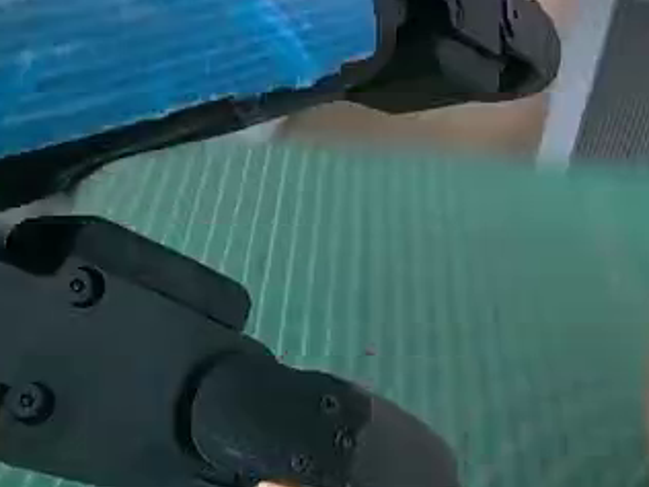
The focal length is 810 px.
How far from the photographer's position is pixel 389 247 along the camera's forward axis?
38.6 cm

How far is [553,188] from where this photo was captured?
1.431ft

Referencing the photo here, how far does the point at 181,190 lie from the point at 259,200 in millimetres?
40

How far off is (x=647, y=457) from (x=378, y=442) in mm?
222

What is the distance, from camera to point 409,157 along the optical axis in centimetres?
45.2

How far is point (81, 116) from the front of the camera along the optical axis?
0.197 feet

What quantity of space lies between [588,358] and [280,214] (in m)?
0.163

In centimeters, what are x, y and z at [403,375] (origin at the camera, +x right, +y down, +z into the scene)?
(3.2, 5.3, 32.1)

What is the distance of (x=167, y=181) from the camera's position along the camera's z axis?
16.53 inches

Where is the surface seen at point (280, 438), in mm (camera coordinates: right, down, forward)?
(-5, 24, 100)

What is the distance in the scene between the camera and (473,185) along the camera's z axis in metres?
0.433

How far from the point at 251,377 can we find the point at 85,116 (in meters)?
0.046

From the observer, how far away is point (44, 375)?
0.082 m

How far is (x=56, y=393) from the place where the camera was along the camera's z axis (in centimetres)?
8.3

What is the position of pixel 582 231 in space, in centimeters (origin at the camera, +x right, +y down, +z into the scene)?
(13.3, -0.6, 40.6)

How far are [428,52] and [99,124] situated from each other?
0.195 feet

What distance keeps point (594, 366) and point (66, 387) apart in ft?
0.937

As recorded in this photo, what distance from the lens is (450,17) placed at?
108 millimetres
